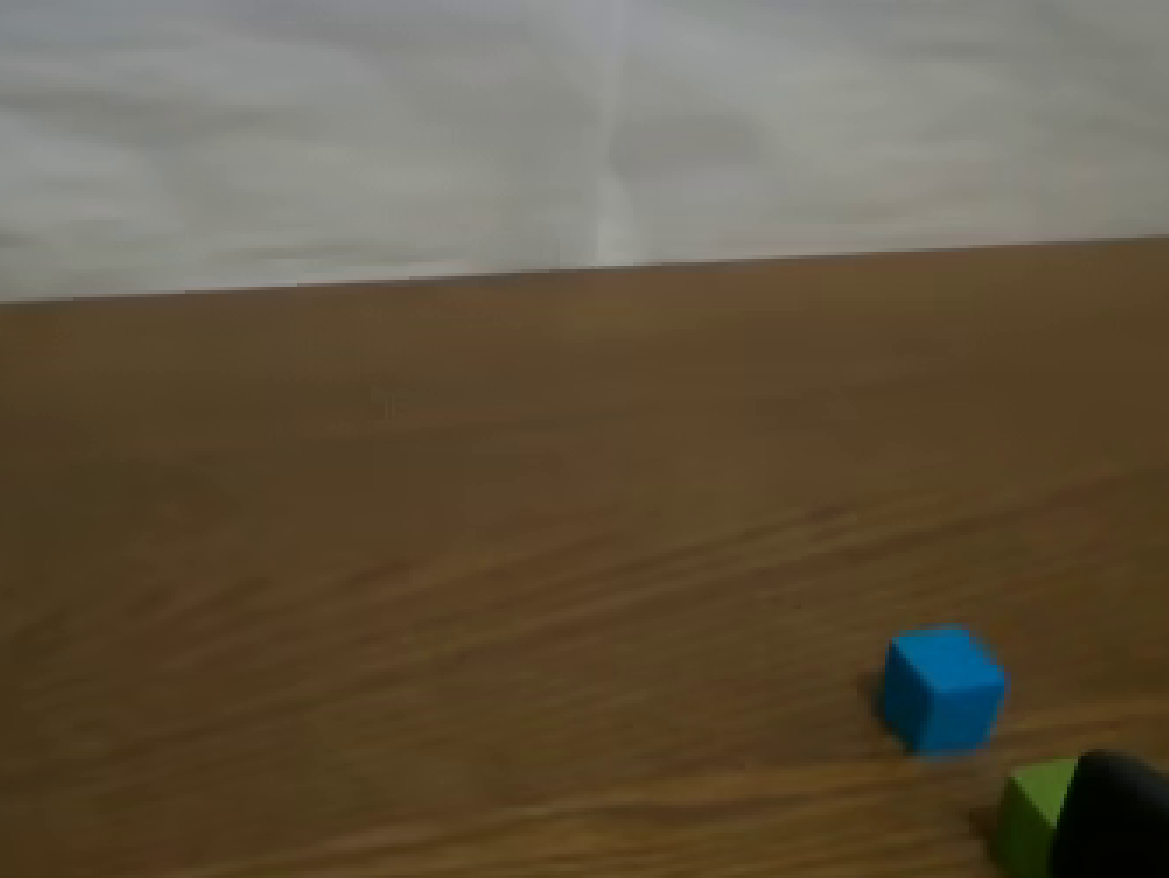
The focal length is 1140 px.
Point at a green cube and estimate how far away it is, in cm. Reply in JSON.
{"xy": [1037, 785], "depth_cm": 31.2}
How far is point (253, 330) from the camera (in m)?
0.59
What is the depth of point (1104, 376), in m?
0.60
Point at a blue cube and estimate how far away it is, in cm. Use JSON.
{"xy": [936, 694], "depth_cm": 34.3}
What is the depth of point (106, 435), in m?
0.49
